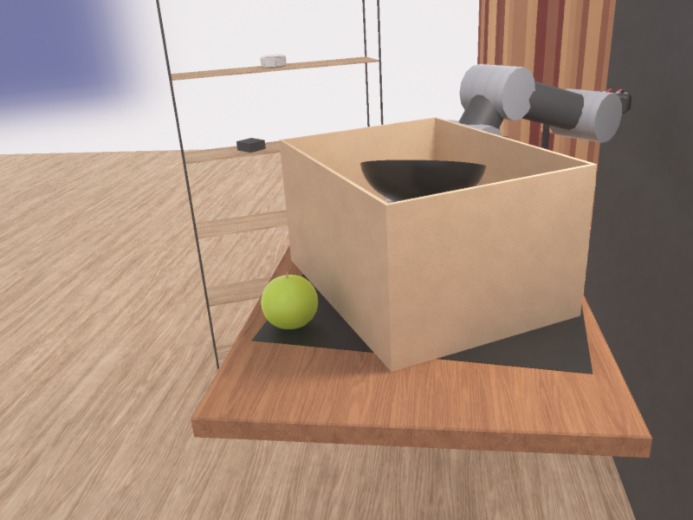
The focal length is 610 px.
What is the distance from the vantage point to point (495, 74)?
113.9 cm

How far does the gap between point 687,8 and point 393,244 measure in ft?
3.167

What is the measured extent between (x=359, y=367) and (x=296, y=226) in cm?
33.0

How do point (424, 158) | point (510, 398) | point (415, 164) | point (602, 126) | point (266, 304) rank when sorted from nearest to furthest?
point (510, 398) < point (415, 164) < point (266, 304) < point (424, 158) < point (602, 126)

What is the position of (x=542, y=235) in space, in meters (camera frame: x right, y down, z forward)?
(0.252, -0.032, 0.789)

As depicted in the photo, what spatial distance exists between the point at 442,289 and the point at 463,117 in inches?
20.68

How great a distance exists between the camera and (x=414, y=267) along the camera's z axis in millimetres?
727

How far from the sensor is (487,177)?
3.293 feet

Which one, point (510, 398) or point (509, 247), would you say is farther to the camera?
point (509, 247)

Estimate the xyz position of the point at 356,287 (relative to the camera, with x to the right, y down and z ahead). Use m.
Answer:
(0.013, 0.037, 0.824)

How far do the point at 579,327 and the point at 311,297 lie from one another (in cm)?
37.2

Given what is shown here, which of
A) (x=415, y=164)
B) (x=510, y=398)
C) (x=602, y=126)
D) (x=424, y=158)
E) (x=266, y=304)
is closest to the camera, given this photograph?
(x=510, y=398)

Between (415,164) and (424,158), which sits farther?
(424,158)

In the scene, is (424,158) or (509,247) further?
(424,158)

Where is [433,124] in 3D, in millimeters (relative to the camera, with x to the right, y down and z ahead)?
(159, -248, 1122)

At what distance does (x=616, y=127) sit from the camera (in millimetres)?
1249

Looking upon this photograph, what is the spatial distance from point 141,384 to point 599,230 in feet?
5.434

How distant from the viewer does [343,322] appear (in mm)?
891

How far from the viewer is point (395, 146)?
110.7 centimetres

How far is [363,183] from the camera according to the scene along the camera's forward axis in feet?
3.633

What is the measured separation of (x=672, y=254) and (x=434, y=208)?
33.55 inches

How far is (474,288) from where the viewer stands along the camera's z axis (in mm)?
775

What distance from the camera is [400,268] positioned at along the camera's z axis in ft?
2.360
